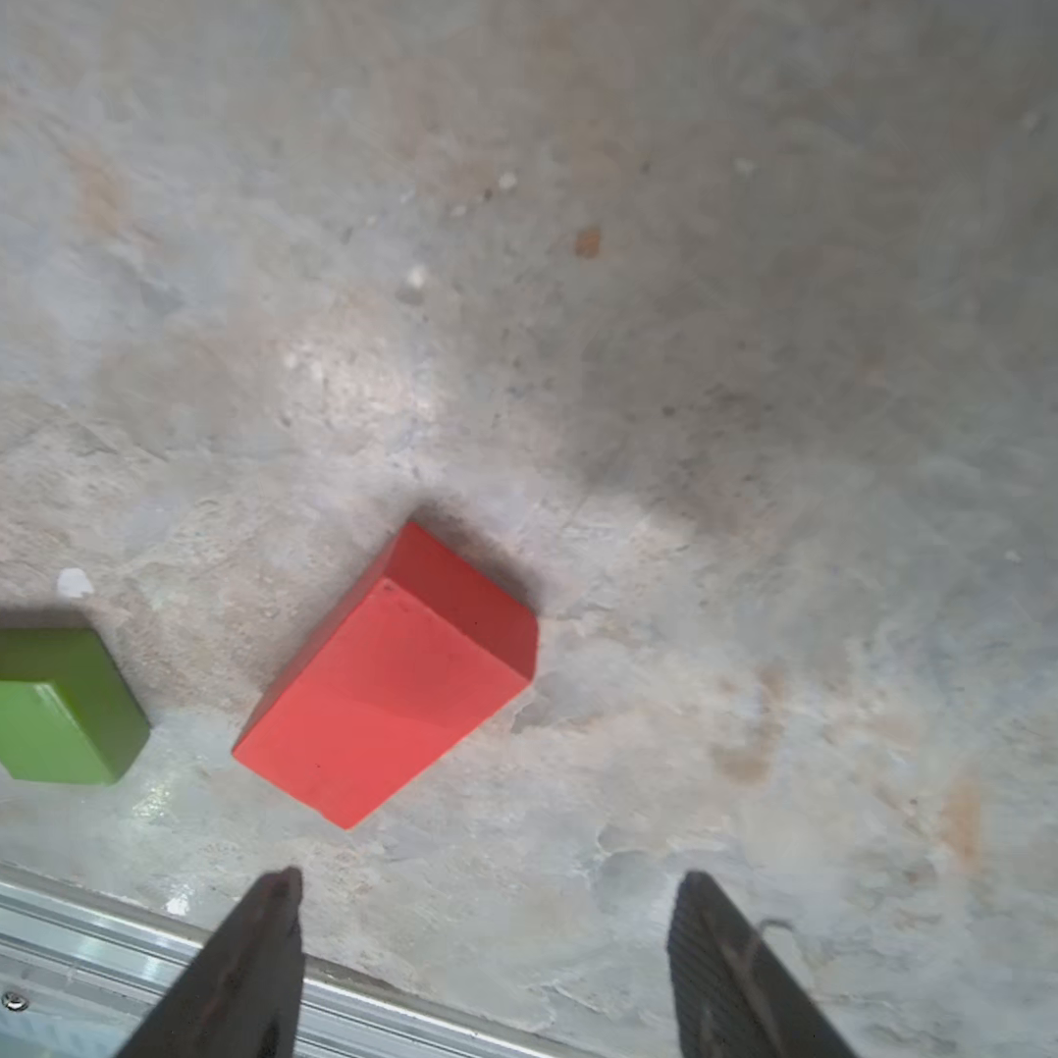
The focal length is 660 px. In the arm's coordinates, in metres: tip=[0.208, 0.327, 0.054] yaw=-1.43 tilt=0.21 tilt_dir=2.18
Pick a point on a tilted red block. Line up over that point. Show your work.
Tilted red block: pixel (385, 686)
Going straight down, the gripper lands at: (529, 670)
Gap right in the image ~ -0.024 m
Gap up in the image ~ 0.007 m, ignoring height (the point only appears below the landing spot because of the viewpoint)
Image right, in the arm's axes = (cos(yaw), sin(yaw)) = (cos(-1.43), sin(-1.43)) = (0.140, -0.990)
Image up, in the arm's axes = (-sin(yaw), cos(yaw)) = (0.990, 0.140)
Move = gap right * image right + gap up * image up = -0.024 * (0.140, -0.990) + 0.007 * (0.990, 0.140) = (0.004, 0.025) m
New position = tip + move = (0.208, 0.327) + (0.004, 0.025) = (0.212, 0.352) m
Distance to move = sqrt(0.004**2 + 0.025**2) = 0.025 m
Lined up before moving (within 0.02 m)? 0.025 >= 0.02, so no
